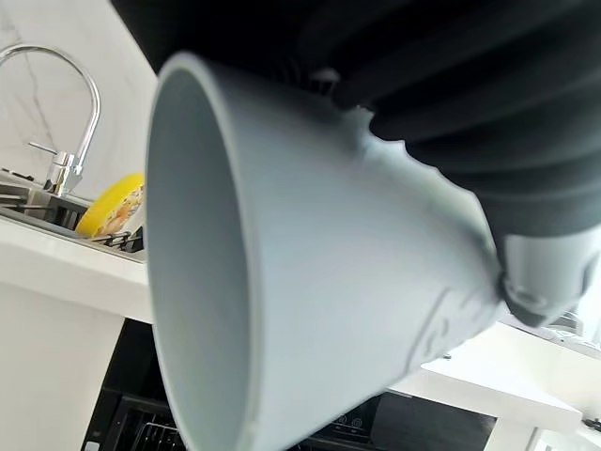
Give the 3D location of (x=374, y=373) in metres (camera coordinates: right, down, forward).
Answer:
(0.017, 0.033, 0.074)

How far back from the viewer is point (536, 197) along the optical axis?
0.063m

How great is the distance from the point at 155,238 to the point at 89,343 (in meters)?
0.324

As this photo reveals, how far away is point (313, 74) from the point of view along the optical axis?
0.064 m

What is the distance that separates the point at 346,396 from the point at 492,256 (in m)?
0.063

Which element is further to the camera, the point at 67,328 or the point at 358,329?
the point at 67,328

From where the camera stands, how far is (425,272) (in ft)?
0.255

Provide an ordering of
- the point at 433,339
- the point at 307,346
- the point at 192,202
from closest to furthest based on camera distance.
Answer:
the point at 307,346 → the point at 433,339 → the point at 192,202

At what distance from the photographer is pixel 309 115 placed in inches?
2.57

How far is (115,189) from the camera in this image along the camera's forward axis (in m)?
0.441

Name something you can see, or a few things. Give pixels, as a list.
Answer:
- pale grey cup (282, 272)

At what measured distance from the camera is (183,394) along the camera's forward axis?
97mm

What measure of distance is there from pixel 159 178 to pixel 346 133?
6.8cm

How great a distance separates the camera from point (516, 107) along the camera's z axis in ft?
0.168

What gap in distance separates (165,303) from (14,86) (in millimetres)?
1027

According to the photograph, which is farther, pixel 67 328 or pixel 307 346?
pixel 67 328

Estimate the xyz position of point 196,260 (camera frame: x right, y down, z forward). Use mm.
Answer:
(-43, 7, 115)

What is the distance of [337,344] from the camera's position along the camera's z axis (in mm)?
64
